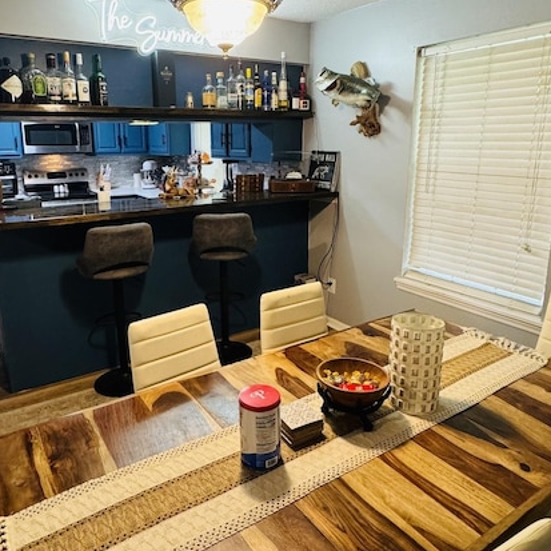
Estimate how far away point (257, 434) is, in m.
1.134
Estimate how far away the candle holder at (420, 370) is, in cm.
139.0
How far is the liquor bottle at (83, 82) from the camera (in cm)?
295.5
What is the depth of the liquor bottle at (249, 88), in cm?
360.2
